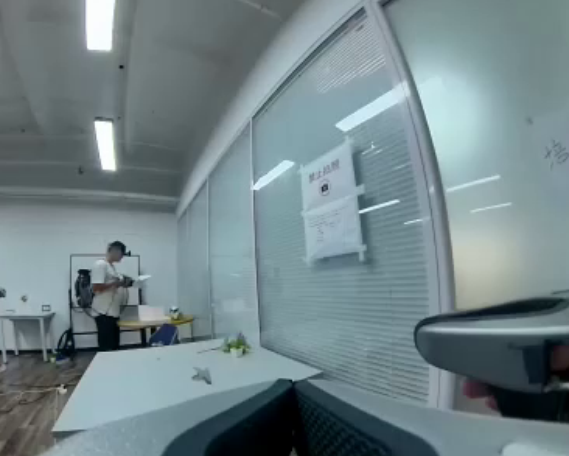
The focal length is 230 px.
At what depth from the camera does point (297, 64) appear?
1.320m

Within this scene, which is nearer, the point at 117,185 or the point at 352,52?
the point at 352,52

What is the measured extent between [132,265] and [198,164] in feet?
7.242

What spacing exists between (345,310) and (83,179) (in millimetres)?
4971

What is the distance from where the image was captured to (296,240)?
1.198 m

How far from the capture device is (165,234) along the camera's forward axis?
439.9cm

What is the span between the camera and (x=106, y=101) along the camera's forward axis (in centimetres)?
282.8

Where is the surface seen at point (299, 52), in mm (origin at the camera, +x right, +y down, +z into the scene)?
(85, -1135, 1371)

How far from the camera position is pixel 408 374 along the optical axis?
63.1 cm

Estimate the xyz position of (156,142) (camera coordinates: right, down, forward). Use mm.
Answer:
(-2241, -1556, 3862)

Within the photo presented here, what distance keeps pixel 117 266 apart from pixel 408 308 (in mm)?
4438

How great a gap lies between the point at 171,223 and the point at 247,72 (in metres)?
3.428

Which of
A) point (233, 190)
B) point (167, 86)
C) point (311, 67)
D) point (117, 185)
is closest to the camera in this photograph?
point (311, 67)

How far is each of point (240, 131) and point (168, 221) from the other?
3292 millimetres

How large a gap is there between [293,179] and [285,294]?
62.5 centimetres

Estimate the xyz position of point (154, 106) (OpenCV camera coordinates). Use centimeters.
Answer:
(-185.2, -179.4, 306.8)

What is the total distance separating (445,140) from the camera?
2.123 feet

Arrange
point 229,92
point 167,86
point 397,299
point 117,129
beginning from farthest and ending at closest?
point 117,129, point 167,86, point 229,92, point 397,299

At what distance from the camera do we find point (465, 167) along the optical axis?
59.2 centimetres

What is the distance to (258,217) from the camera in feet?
5.092

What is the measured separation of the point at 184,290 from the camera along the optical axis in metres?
3.570

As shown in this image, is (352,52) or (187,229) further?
(187,229)

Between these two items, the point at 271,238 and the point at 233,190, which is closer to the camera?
the point at 271,238
